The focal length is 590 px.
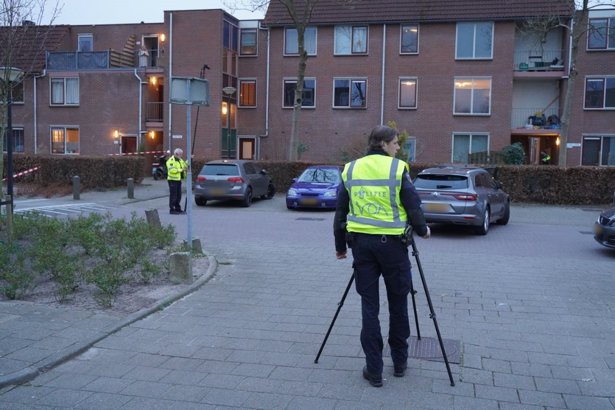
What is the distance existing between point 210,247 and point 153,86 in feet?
76.1

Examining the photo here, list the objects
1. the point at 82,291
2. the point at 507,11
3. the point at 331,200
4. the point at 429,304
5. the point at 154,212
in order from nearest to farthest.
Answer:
1. the point at 429,304
2. the point at 82,291
3. the point at 154,212
4. the point at 331,200
5. the point at 507,11

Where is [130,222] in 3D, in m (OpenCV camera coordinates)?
(-2.96, 0.30, 9.94)

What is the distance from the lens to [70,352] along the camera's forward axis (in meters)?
5.13

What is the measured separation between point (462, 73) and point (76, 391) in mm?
27924

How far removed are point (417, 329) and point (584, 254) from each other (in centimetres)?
682

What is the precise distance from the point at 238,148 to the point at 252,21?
6.80 metres

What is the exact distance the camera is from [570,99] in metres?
23.5

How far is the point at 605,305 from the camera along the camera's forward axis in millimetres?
7020

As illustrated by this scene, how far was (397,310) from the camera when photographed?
4.70m

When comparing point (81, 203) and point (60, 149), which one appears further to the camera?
point (60, 149)

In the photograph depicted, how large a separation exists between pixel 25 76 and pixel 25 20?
4.47 ft

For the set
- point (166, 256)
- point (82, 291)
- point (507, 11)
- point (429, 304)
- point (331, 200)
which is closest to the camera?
point (429, 304)

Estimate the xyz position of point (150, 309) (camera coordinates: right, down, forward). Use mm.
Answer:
(-1704, 1129, 6441)

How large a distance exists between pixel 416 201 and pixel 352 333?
185 centimetres

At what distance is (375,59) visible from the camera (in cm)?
3041

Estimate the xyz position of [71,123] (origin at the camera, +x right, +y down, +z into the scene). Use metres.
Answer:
(-12.86, -4.43, 32.47)

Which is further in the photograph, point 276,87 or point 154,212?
point 276,87

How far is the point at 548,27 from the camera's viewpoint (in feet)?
93.1

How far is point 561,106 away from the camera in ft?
97.5

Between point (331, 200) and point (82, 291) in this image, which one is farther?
point (331, 200)

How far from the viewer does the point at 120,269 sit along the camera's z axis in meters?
7.08

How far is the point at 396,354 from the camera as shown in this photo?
15.6 feet
